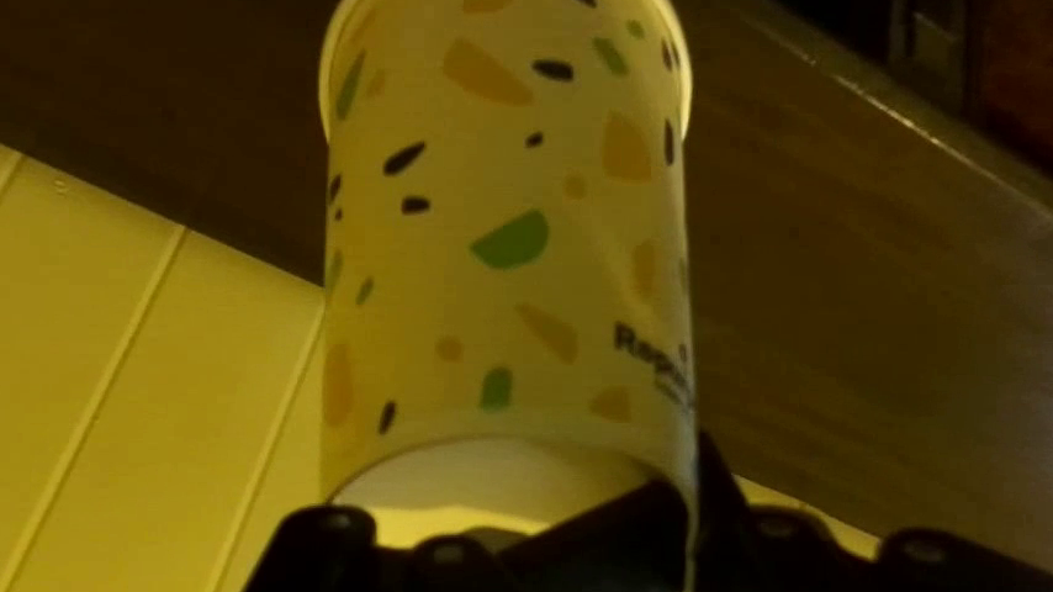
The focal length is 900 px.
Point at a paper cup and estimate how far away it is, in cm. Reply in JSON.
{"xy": [506, 54], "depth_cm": 15.7}
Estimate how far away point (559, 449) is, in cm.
13.6
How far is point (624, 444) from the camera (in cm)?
13.4
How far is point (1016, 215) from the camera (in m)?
0.306
